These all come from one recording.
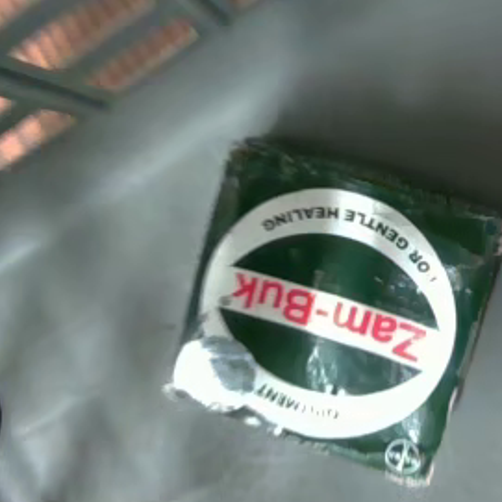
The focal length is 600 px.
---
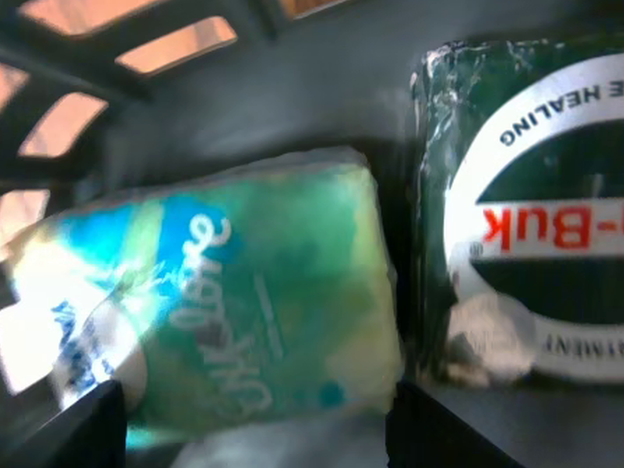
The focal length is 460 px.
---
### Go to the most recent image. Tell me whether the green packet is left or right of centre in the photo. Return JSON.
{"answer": "left"}

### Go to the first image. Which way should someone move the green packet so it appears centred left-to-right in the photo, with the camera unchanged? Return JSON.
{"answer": "left"}

